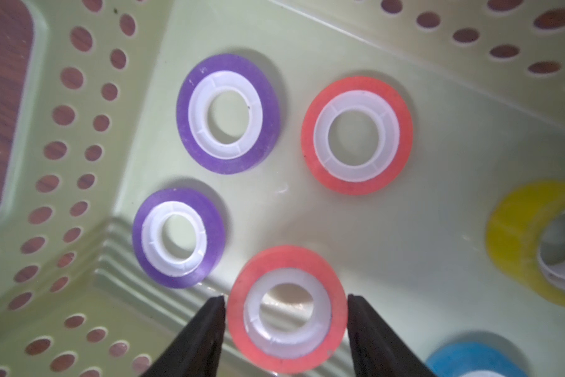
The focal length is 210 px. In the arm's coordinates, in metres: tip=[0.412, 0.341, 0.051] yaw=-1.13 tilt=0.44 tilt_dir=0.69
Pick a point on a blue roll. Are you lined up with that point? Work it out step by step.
Blue roll: pixel (468, 355)
Going straight down, the gripper lands at: (290, 281)
Error right in the picture ~ 0.095 m
Error up in the picture ~ -0.031 m
Picture right, in the arm's axes = (cos(yaw), sin(yaw)) = (cos(-1.13), sin(-1.13)) = (0.427, -0.904)
Picture up, in the arm's axes = (-sin(yaw), cos(yaw)) = (0.904, 0.427)
Move = error right * picture right + error up * picture up = 0.095 * (0.427, -0.904) + (-0.031) * (0.904, 0.427) = (0.013, -0.099) m
Target = tip + move = (0.412, 0.341) + (0.013, -0.099) = (0.425, 0.242) m
Distance to move = sqrt(0.013**2 + (-0.099)**2) = 0.100 m
Lined up (within 0.02 m)? 0.100 >= 0.02, so no
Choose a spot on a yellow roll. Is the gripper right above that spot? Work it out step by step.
Yellow roll: pixel (513, 228)
Going straight down, the gripper lands at: (290, 281)
Error right in the picture ~ 0.102 m
Error up in the picture ~ 0.035 m
Picture right, in the arm's axes = (cos(yaw), sin(yaw)) = (cos(-1.13), sin(-1.13)) = (0.427, -0.904)
Picture up, in the arm's axes = (-sin(yaw), cos(yaw)) = (0.904, 0.427)
Move = error right * picture right + error up * picture up = 0.102 * (0.427, -0.904) + 0.035 * (0.904, 0.427) = (0.075, -0.077) m
Target = tip + move = (0.412, 0.341) + (0.075, -0.077) = (0.487, 0.264) m
Distance to move = sqrt(0.075**2 + (-0.077)**2) = 0.107 m
Lined up (within 0.02 m)? 0.107 >= 0.02, so no
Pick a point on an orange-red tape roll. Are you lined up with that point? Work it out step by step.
Orange-red tape roll: pixel (292, 258)
Going straight down, the gripper lands at: (290, 281)
Error right in the picture ~ 0.002 m
Error up in the picture ~ 0.023 m
Picture right, in the arm's axes = (cos(yaw), sin(yaw)) = (cos(-1.13), sin(-1.13)) = (0.427, -0.904)
Picture up, in the arm's axes = (-sin(yaw), cos(yaw)) = (0.904, 0.427)
Move = error right * picture right + error up * picture up = 0.002 * (0.427, -0.904) + 0.023 * (0.904, 0.427) = (0.022, 0.008) m
Target = tip + move = (0.412, 0.341) + (0.022, 0.008) = (0.434, 0.349) m
Distance to move = sqrt(0.022**2 + 0.008**2) = 0.023 m
Lined up (within 0.02 m)? 0.023 >= 0.02, so no
